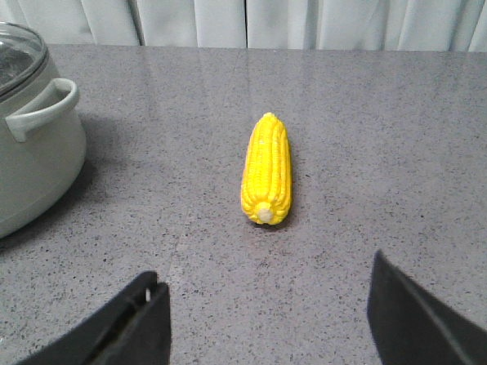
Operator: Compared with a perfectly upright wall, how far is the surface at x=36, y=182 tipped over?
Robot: 2 deg
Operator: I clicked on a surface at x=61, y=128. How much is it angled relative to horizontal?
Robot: 82 deg
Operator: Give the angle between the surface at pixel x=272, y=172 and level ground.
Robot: 13 deg
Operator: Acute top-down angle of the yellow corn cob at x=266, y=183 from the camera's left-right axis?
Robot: 85 deg
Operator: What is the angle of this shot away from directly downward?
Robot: 50 deg
